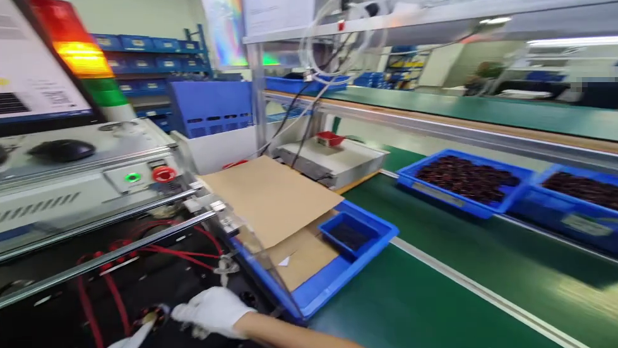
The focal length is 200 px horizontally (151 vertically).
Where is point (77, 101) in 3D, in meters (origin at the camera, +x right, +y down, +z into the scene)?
(-0.381, -0.158, 0.262)

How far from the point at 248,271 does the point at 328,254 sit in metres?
0.217

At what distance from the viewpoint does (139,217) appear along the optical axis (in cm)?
60.9

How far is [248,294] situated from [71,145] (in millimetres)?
522

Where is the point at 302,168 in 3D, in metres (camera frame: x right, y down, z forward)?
(-0.035, -0.040, 0.958)

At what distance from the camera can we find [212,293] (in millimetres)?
336

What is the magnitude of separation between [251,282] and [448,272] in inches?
20.98

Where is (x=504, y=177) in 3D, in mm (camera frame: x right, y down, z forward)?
(934, 18, 1134)

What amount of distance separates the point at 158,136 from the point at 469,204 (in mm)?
1085

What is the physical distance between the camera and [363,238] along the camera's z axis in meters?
0.648

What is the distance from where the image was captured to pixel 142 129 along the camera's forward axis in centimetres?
39.2

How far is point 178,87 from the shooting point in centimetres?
61.4

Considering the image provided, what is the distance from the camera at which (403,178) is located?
102.7 cm

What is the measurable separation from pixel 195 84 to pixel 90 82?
0.419 metres

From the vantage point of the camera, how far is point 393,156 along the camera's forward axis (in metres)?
1.649

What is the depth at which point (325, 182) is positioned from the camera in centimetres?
88.6

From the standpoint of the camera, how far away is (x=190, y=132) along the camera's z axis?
725 mm
